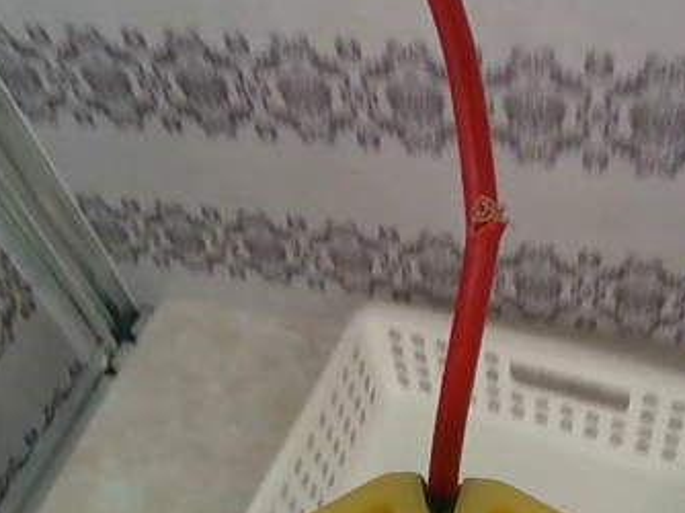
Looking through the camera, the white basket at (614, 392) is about 42.4cm away.
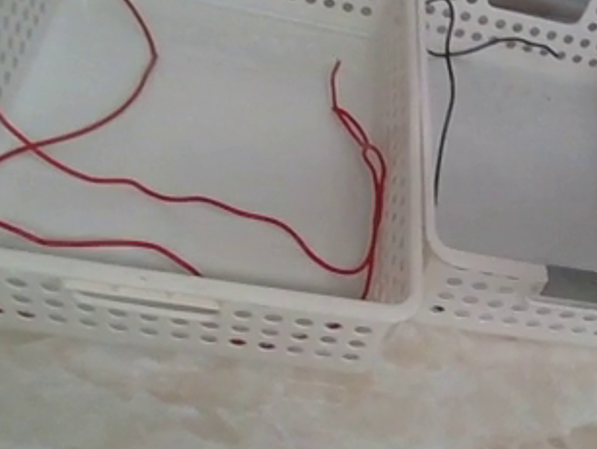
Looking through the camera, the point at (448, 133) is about 55.8cm away.
